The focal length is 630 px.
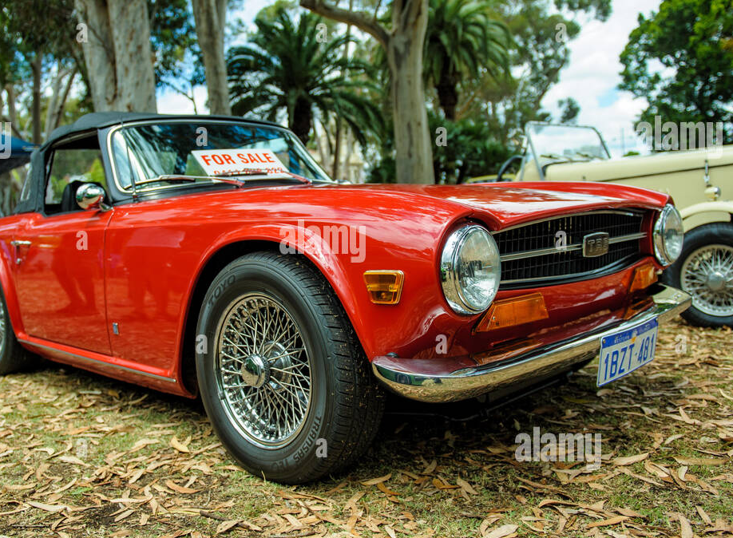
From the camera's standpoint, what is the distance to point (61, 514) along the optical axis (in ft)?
7.27

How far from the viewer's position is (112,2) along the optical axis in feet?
25.5

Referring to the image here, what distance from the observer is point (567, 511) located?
2.18 meters

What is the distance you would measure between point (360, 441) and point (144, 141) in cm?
194

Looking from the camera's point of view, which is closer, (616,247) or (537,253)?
(537,253)

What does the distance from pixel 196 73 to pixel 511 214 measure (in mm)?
15413

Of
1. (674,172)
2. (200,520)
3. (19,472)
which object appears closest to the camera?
(200,520)

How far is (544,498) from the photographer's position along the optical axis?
2.26m

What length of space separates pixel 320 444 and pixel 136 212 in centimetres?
139

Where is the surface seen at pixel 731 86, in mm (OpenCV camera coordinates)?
(12348, -6193, 22634)

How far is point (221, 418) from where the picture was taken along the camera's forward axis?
8.14 feet

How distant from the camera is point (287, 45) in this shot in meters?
15.6

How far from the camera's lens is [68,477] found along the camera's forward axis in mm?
2533

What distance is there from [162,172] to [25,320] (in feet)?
4.56

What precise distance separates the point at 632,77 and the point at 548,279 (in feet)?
84.5

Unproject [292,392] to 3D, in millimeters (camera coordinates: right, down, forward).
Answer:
(-273, 454, 2312)

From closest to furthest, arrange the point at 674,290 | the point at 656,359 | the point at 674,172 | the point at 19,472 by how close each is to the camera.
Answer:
1. the point at 19,472
2. the point at 674,290
3. the point at 656,359
4. the point at 674,172

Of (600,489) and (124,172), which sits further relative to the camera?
(124,172)

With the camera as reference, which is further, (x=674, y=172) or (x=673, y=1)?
(x=673, y=1)

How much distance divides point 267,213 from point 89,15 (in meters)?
7.34

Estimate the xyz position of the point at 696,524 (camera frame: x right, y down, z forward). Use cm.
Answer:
(104, 81, 208)

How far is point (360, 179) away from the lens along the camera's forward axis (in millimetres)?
32760

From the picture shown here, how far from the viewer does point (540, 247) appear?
2.39m
